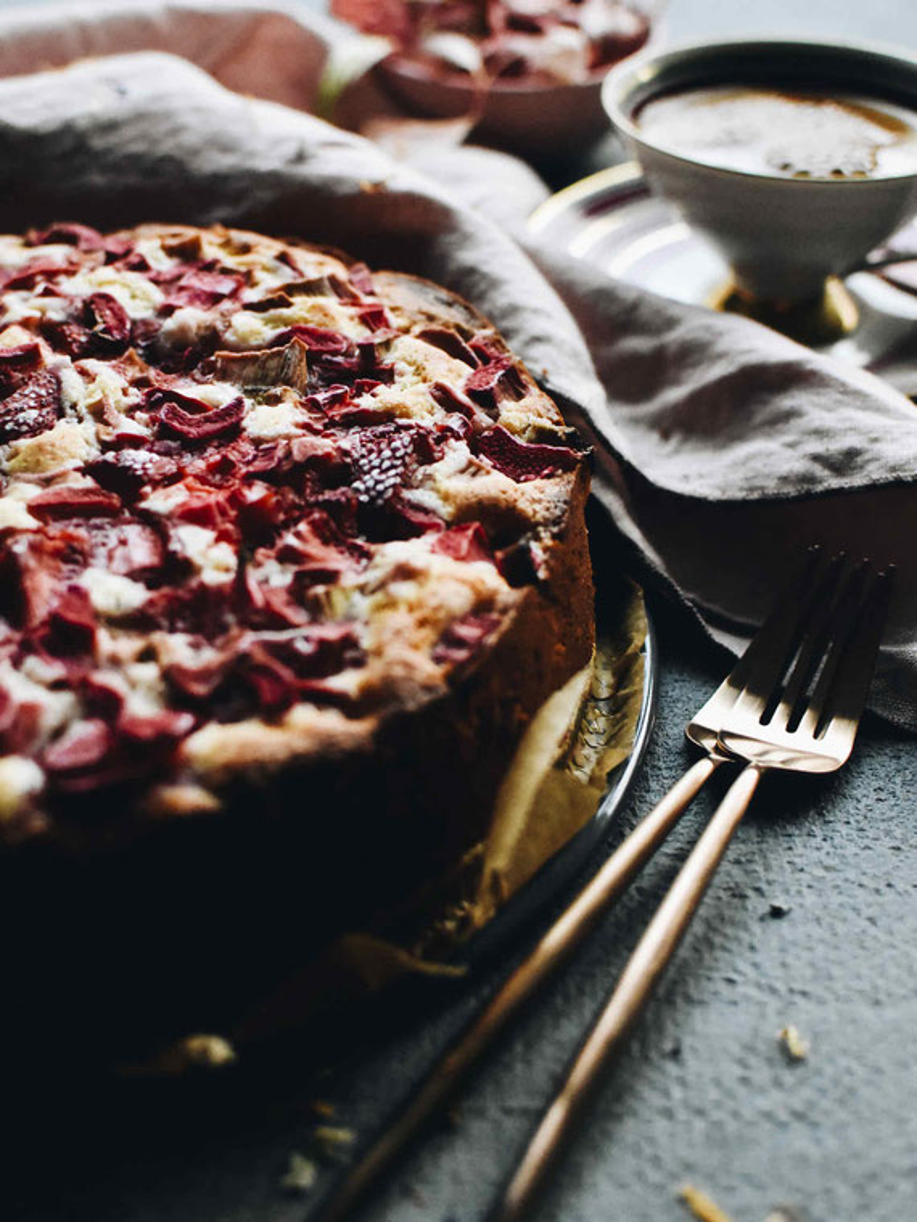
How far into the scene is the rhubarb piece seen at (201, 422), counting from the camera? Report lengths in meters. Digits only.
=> 0.391
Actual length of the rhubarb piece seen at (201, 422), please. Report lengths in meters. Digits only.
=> 0.018
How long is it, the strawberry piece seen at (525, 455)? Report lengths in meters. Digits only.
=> 0.022
